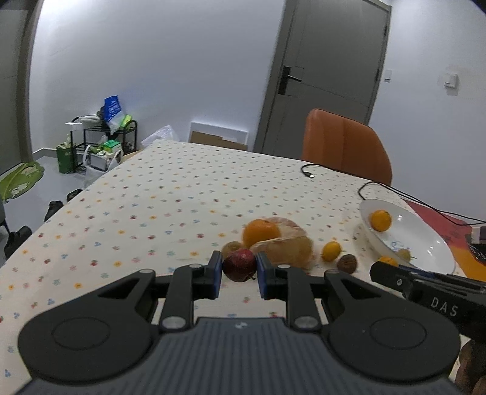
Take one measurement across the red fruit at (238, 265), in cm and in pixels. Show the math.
Actual size ≈ 2.1 cm
Endpoints: (225, 274), (254, 257)
Size in pixels = sqrt((254 - 225)^2 + (274 - 257)^2) = 34 px
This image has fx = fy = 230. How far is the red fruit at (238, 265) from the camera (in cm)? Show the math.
Depth = focal length * actual size / size in pixels = 230 * 2.1 / 34 = 14.2 cm
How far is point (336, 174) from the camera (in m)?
0.58
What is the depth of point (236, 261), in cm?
13.6
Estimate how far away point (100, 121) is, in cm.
152.2
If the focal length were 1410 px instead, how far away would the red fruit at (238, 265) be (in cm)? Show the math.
Depth = focal length * actual size / size in pixels = 1410 * 2.1 / 34 = 87.1 cm
